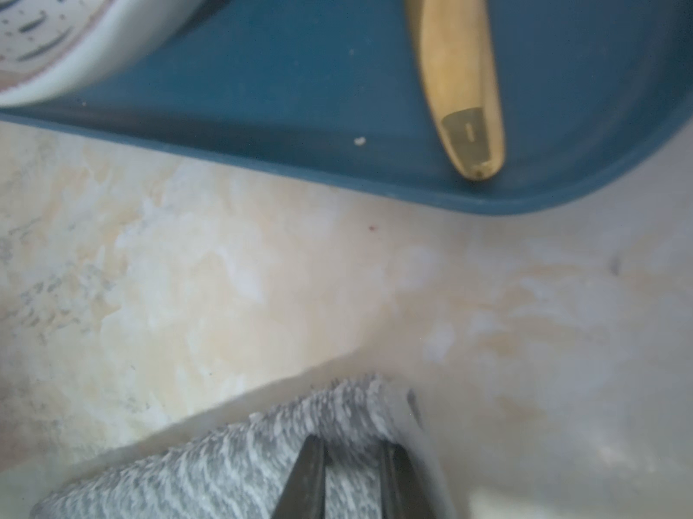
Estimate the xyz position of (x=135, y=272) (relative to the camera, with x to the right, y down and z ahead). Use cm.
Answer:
(-9.4, 0.6, 13.6)

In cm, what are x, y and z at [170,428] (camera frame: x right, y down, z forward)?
(-8.3, 7.5, 14.0)

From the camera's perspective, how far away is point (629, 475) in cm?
6.7

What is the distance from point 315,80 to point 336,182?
0.032 meters

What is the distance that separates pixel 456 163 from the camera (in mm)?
70

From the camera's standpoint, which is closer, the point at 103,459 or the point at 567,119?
the point at 567,119

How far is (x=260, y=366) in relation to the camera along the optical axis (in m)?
0.112

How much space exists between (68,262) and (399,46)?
0.595ft

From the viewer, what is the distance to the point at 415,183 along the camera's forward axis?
79 millimetres

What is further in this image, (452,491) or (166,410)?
(166,410)

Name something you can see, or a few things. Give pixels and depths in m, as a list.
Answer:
- blue tray [267, 135]: 0.097 m
- wooden handle [460, 90]: 0.068 m
- speckled plate [19, 53]: 0.103 m

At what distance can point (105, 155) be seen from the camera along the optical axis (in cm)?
13.3

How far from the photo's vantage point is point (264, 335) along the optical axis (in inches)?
4.31

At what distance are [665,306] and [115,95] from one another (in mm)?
188

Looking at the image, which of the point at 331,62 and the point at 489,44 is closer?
the point at 489,44

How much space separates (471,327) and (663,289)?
0.138 feet

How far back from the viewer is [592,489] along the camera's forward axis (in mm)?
70

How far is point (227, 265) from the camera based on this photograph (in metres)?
0.113
